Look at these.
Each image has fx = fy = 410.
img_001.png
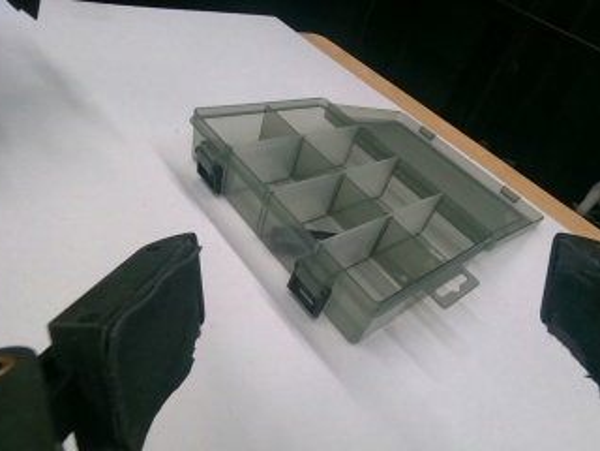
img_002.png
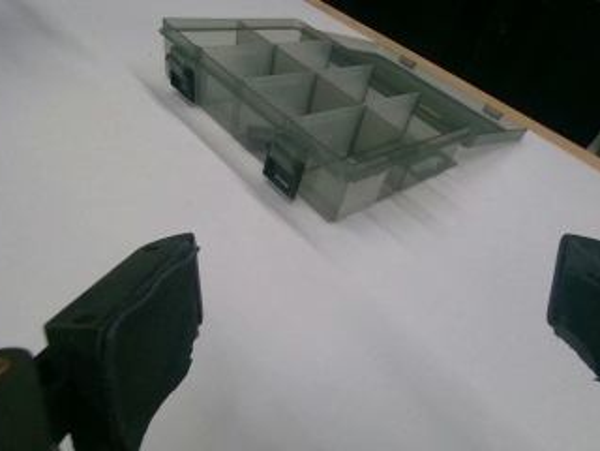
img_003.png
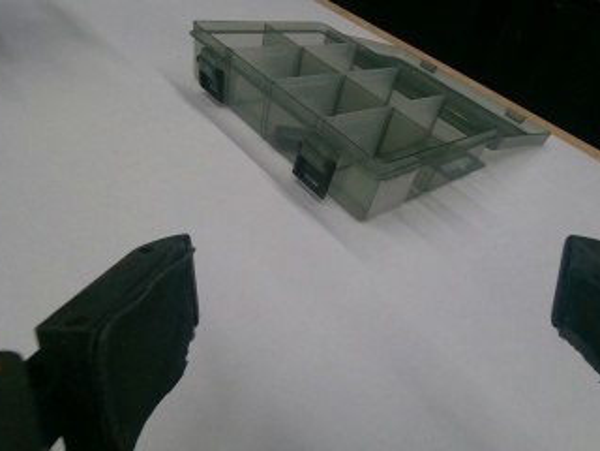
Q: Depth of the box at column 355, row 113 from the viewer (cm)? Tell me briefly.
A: 24.2 centimetres or so.
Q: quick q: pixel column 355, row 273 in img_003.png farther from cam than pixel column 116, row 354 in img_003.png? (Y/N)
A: Y.
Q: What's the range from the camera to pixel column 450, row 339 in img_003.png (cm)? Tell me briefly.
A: About 18.6 centimetres from the camera.
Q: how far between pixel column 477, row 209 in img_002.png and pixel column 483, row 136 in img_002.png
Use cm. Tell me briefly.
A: About 8.9 centimetres.
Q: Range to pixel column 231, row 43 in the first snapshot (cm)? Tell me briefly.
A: Around 52.4 centimetres.
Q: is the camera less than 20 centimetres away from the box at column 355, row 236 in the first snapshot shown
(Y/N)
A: N.
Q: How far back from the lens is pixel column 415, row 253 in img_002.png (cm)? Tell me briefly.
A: Somewhere near 23.2 centimetres.
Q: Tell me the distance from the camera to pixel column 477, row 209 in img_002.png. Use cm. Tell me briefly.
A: 27.8 centimetres.
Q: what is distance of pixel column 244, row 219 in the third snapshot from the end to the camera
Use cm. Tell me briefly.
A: Around 28.7 centimetres.
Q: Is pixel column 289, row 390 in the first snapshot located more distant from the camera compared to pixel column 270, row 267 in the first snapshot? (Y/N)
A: N.
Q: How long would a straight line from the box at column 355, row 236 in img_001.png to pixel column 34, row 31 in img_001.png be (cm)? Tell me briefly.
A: Best guess: 37.9 centimetres.
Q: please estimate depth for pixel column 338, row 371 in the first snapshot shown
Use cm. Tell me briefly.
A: Looks like 22.0 centimetres.
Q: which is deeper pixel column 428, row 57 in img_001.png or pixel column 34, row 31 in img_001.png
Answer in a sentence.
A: Pixel column 428, row 57 in img_001.png is the more distant one.
